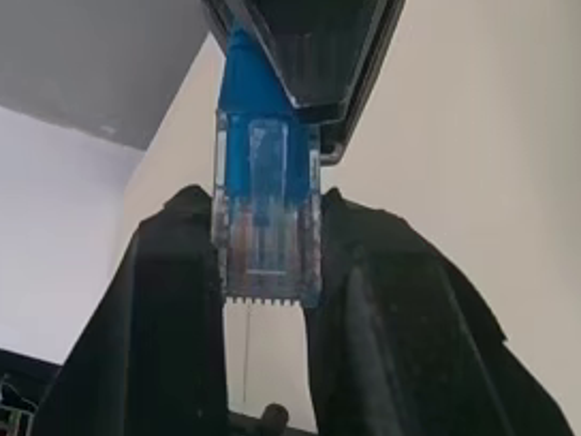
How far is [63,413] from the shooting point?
0.067 metres

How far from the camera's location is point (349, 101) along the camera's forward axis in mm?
99

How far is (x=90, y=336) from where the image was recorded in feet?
0.240

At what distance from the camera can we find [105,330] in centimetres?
7.3

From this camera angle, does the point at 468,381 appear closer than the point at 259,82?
Yes

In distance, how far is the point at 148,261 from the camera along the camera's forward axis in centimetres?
7.9

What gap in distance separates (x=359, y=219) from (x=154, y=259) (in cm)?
2.2

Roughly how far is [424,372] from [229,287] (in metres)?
0.026

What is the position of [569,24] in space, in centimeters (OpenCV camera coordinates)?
(7.8, -5.5, 24.5)

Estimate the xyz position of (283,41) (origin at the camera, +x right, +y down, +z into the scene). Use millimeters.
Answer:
(-1, -21, 98)

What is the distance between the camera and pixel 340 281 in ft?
0.266

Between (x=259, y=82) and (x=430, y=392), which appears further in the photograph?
(x=259, y=82)

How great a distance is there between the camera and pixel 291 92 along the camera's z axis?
0.096 metres

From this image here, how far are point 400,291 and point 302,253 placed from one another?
17 millimetres

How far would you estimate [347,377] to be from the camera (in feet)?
0.254
